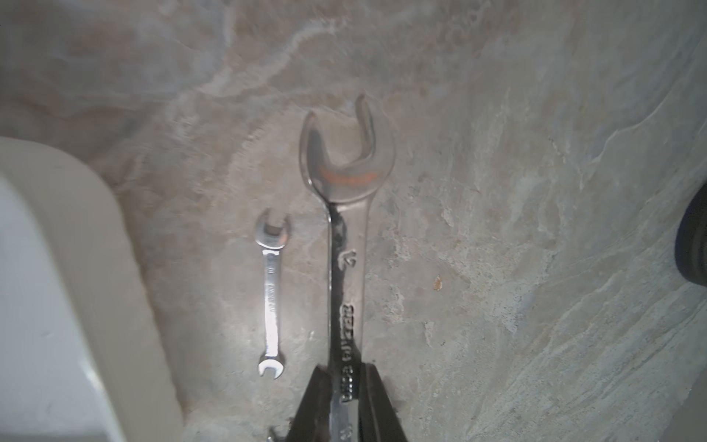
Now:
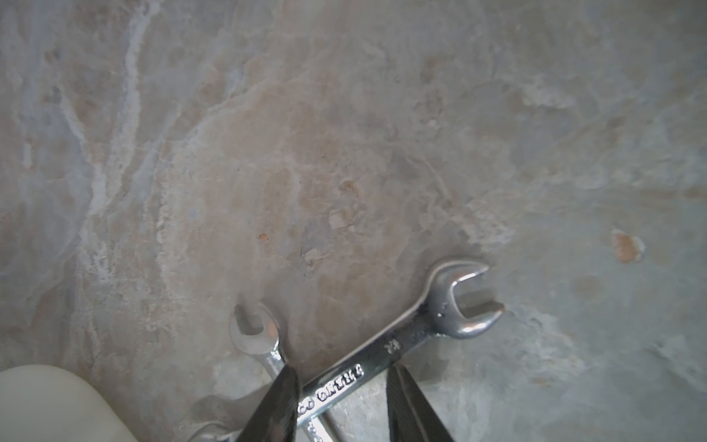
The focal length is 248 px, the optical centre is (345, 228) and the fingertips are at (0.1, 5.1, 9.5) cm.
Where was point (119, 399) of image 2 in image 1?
[130, 220]
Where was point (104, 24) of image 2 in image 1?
[295, 2]
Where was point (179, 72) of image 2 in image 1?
[321, 73]
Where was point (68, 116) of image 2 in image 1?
[227, 20]
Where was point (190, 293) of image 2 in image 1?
[243, 188]
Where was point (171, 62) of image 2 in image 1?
[320, 64]
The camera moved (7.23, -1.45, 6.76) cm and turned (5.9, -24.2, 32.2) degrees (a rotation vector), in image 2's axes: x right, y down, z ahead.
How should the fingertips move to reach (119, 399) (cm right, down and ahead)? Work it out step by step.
Same point in image 1: (130, 220)
Lens distortion: small
With the camera's turn undone = (130, 220) rotated by (-5.9, 24.2, -32.2) degrees = (292, 313)
Shift in x = 292 - 119 = 173 px
Pixels from centre = 292 - 345 = -53 px
Depth = (focal length * move right - pixels from centre * move ahead) / shift = (248 * 7.23 - (-53) * 6.76) / 173 = (1793.04 - (-358.28)) / 173 = 2151.32 / 173 = 12.4 cm
Right of the camera: about -11.3 cm
Down from the camera: about 8.0 cm
From the fingertips = (right, down, depth) - fingertips = (-11.3, 8.0, 12.4) - (0.1, 5.1, 9.5) = (-11.4, 2.9, 2.9) cm
Is that point where the fingertips would close? no
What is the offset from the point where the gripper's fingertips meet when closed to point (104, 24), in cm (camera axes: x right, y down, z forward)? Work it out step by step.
Same point in image 1: (295, 2)
Lens distortion: small
With the camera's turn undone = (295, 2) rotated by (-5.9, 24.2, -32.2) degrees = (305, 84)
Shift in x = 305 - 104 = 201 px
Pixels from centre = 305 - 345 = -40 px
Depth = (focal length * move right - pixels from centre * move ahead) / shift = (248 * 7.23 - (-40) * 6.76) / 201 = (1793.04 - (-270.4)) / 201 = 2063.44 / 201 = 10.3 cm
Right of the camera: about -10.0 cm
Down from the camera: about -8.0 cm
From the fingertips = (right, down, depth) - fingertips = (-10.0, -8.0, 10.3) - (0.1, 5.1, 9.5) = (-10.1, -13.1, 0.8) cm
Is that point where the fingertips would close? no
